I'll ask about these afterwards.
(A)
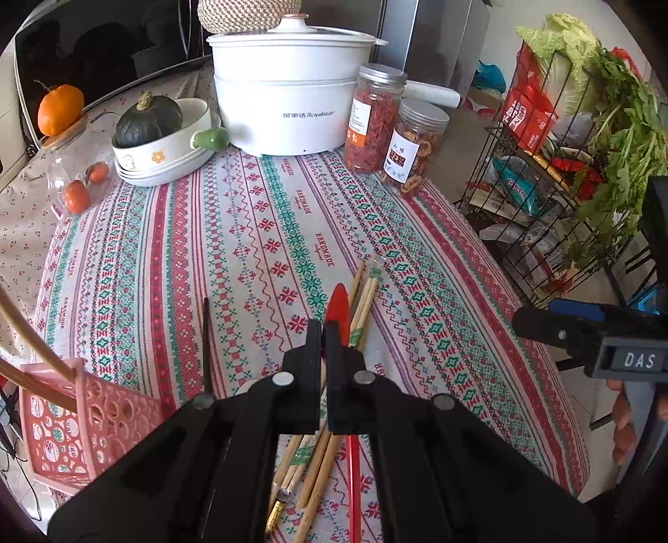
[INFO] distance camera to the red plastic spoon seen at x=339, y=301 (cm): 15.2
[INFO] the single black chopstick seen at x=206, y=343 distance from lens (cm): 18.5
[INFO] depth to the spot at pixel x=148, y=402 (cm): 13.5
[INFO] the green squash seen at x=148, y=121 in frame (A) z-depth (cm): 22.5
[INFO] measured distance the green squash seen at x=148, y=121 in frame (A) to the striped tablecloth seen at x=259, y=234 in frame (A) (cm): 21.1
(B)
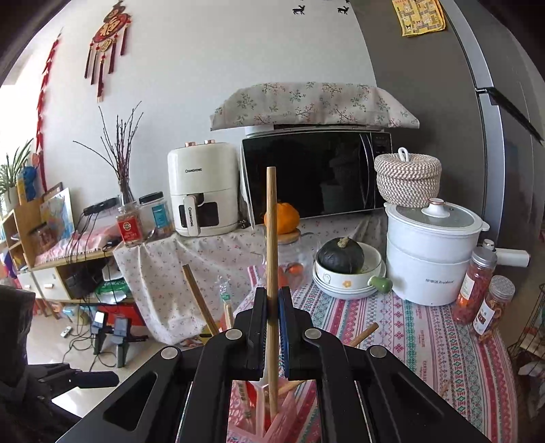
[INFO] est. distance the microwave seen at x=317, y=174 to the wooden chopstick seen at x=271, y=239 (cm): 47.7
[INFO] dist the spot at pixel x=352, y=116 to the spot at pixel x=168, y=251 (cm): 68.4
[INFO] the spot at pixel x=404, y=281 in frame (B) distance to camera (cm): 35.6
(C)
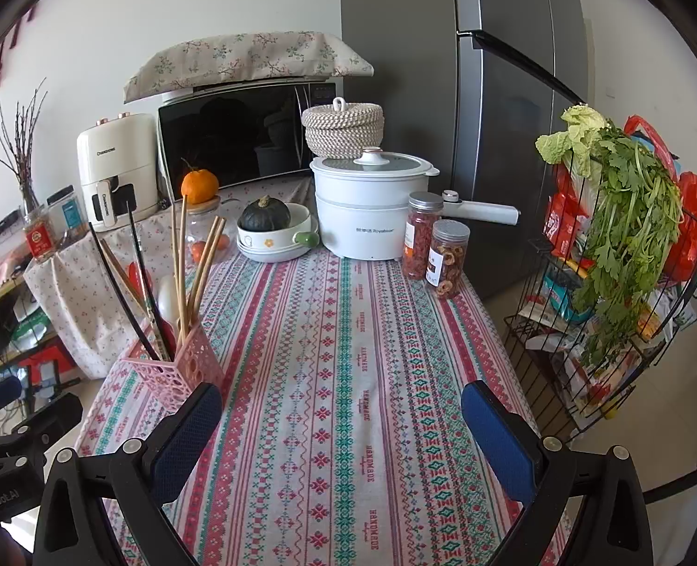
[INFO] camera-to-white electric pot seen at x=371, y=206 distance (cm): 46.2
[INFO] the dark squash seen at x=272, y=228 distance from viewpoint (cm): 51.7
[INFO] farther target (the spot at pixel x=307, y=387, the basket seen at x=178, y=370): spot at pixel x=307, y=387
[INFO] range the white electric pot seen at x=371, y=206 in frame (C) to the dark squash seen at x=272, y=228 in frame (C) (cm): 18.9
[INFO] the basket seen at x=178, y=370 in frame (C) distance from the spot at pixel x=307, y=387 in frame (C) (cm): 15.1
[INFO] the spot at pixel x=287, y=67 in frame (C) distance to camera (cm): 51.7
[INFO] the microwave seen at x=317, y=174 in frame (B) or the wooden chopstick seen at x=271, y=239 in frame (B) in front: wooden chopstick
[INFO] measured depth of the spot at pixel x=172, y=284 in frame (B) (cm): 64.9
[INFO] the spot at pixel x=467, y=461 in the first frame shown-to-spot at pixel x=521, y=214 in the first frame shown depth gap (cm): 28.8
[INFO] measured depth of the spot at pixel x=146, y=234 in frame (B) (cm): 63.2
